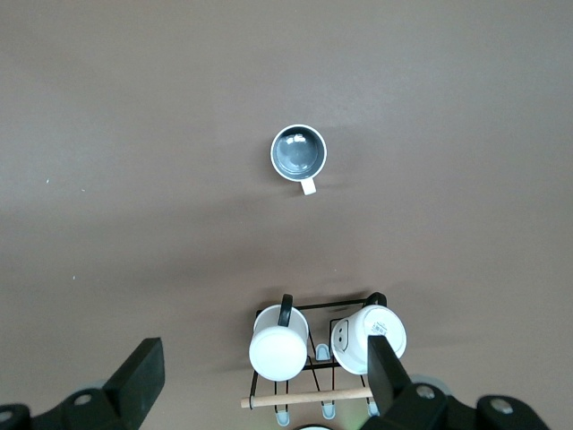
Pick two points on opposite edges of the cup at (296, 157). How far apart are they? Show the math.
True size ≈ 9.0 cm
Edges: (290, 179), (307, 125)
Apparent size = √((307 − 290)² + (179 − 125)²) = 57 px
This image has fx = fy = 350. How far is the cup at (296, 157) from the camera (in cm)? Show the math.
Distance = focal length × true size / apparent size = 350 × 9.0 / 57 = 55.3 cm
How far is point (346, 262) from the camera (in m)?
0.635
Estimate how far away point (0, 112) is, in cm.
59.3
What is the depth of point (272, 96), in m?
0.577
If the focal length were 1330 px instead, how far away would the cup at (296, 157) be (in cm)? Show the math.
Distance = focal length × true size / apparent size = 1330 × 9.0 / 57 = 210.0 cm
